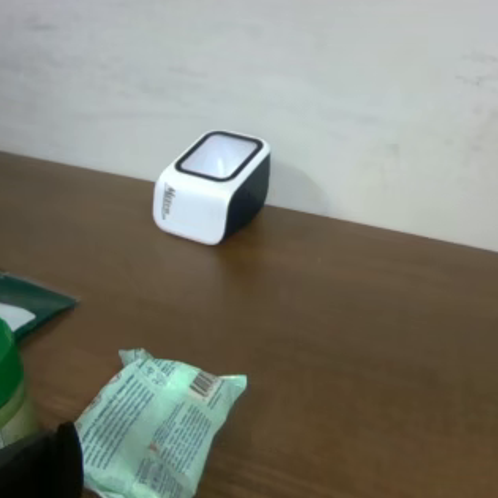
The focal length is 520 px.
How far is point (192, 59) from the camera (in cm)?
60.1
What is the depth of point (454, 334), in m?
0.445
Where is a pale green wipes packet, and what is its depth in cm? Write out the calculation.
Pixel: (149, 424)
Edges: (90, 405), (204, 460)
Size in pixels = sqrt((204 - 90)^2 + (460 - 405)^2) = 127 px
Physical size: about 6.5 cm
Distance = focal length * physical size / size in pixels = 520 * 6.5 / 127 = 26.6 cm
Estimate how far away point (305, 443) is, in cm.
32.1
